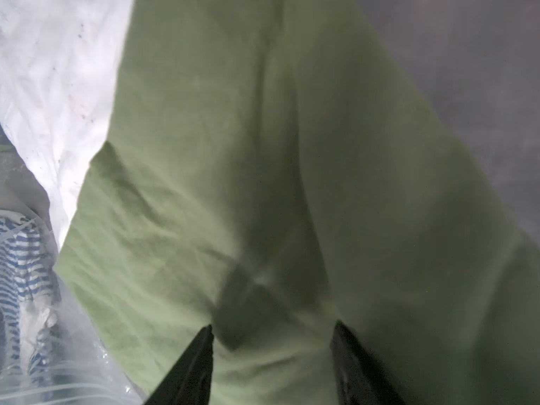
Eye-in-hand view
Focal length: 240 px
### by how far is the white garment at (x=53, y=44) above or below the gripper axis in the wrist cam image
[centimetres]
up by 10.6cm

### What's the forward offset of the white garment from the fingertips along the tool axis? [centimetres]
10.7cm

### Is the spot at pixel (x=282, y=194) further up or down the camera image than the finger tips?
up

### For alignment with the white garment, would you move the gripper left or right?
left

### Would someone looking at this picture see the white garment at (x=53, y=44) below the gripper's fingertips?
no

